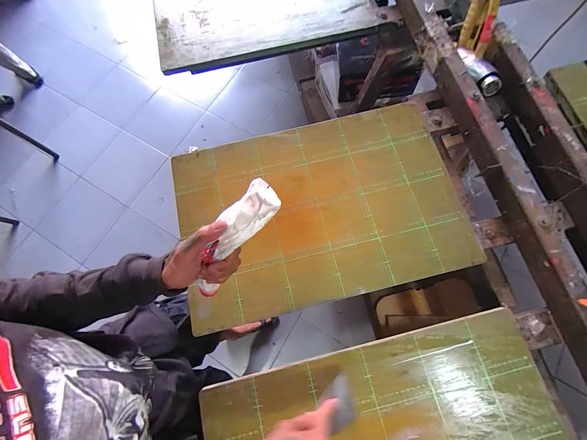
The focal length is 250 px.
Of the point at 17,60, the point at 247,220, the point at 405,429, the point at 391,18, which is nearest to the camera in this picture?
the point at 247,220

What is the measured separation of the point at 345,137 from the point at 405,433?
0.58 metres

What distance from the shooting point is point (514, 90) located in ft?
1.88

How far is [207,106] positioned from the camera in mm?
1656

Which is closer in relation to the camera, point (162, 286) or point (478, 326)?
point (162, 286)

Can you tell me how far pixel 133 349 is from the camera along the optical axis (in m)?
0.41

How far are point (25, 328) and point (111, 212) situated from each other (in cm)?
150.4

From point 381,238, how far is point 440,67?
0.43 meters

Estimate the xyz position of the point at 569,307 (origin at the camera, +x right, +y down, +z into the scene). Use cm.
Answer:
(49.0, 15.6, 45.3)

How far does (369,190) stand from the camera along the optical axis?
0.56 m

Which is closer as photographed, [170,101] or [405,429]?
[405,429]

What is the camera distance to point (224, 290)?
0.51m

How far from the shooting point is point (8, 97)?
1488mm

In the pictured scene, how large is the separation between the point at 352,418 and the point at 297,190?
1.419ft

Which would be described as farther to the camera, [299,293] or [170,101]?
[170,101]

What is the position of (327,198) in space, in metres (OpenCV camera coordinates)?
(0.073, -0.046, 0.556)

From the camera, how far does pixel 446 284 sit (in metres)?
1.04

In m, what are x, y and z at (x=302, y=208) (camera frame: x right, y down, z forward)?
(0.020, -0.026, 0.551)

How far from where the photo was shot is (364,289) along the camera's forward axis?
50.1 centimetres

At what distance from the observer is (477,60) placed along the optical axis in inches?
22.83

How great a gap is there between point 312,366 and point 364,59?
1057 millimetres

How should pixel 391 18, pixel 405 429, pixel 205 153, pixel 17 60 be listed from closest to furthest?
pixel 405 429 < pixel 205 153 < pixel 391 18 < pixel 17 60

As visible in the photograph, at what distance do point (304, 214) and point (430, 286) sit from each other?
0.81 m
